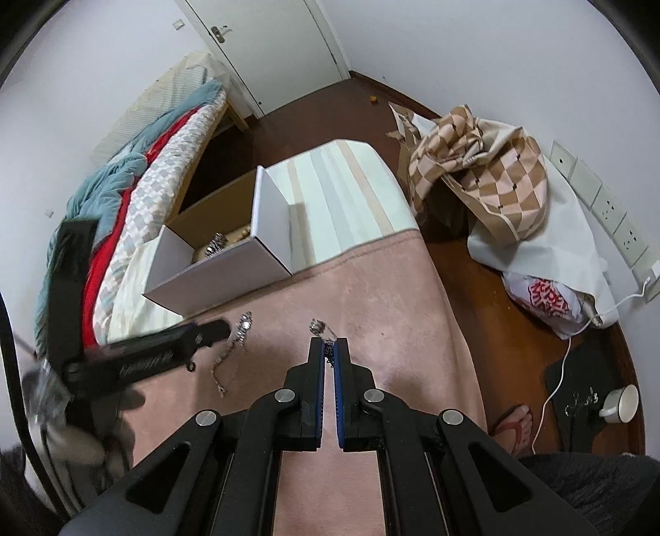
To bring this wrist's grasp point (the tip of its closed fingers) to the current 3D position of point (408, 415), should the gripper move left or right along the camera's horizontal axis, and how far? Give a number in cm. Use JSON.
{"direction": "right", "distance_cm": 2.2}

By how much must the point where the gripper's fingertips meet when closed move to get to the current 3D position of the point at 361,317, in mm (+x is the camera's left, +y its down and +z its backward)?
(-28, -4, -87)

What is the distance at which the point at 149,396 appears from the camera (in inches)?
10.29

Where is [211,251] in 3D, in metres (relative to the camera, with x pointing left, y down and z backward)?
(0.165, -0.041, -0.333)

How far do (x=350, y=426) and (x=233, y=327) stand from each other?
22.7 centimetres

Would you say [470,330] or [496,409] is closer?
[496,409]

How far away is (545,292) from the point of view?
14.64 inches

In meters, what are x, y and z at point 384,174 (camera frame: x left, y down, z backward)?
(-0.068, -0.129, -0.286)

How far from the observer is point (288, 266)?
0.262 m

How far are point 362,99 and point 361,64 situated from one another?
0.388 meters

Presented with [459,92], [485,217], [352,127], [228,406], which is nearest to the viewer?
[228,406]

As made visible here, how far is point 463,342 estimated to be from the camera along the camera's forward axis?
0.209 metres

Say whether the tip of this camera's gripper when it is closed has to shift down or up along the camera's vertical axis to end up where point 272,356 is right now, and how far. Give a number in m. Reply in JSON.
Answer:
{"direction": "down", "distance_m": 0.035}

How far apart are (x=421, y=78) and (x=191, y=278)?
4.070 ft

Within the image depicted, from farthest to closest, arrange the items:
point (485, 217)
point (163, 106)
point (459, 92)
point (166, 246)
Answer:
point (163, 106)
point (459, 92)
point (485, 217)
point (166, 246)

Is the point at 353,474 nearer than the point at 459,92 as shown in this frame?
Yes

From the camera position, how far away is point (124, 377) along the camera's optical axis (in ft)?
0.313

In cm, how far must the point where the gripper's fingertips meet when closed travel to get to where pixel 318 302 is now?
11.1

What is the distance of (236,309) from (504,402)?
606 millimetres

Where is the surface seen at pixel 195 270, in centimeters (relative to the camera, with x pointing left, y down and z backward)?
(13.2, -1.0, -22.9)

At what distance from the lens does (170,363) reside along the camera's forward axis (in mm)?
121

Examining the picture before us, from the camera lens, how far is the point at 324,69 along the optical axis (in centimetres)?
164.8

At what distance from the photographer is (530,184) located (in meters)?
0.406

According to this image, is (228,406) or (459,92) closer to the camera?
(228,406)

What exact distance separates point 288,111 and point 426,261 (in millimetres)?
2090

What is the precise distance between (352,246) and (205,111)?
1.500 metres

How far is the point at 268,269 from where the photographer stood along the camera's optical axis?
0.250 meters
